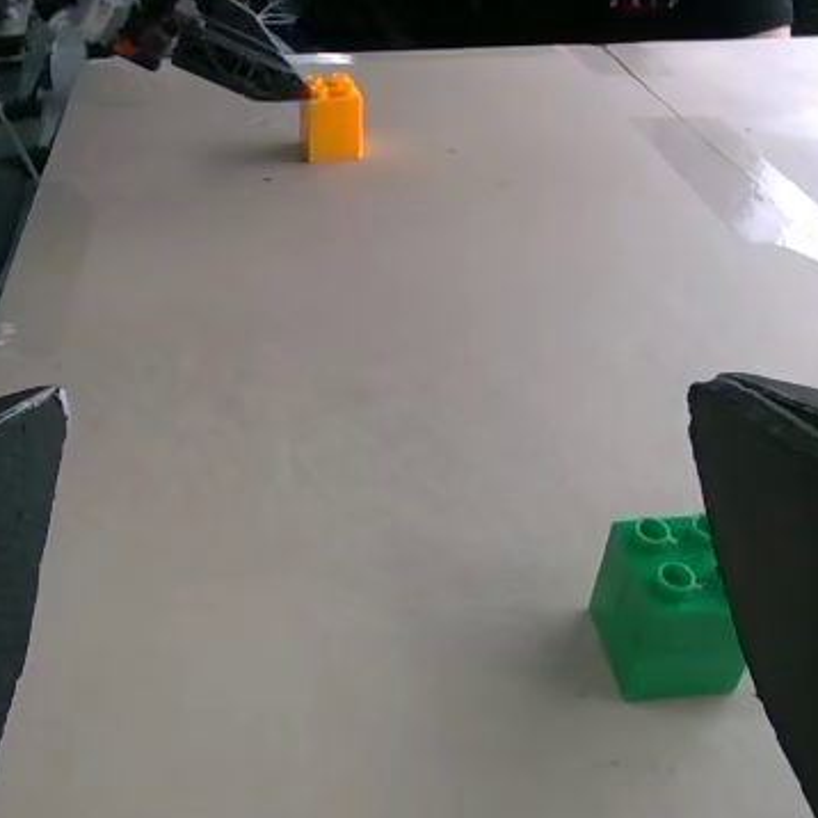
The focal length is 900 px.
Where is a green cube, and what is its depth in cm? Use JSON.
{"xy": [666, 611], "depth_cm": 20.5}
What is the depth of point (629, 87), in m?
0.595
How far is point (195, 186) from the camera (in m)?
0.473
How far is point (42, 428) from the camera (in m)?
0.095
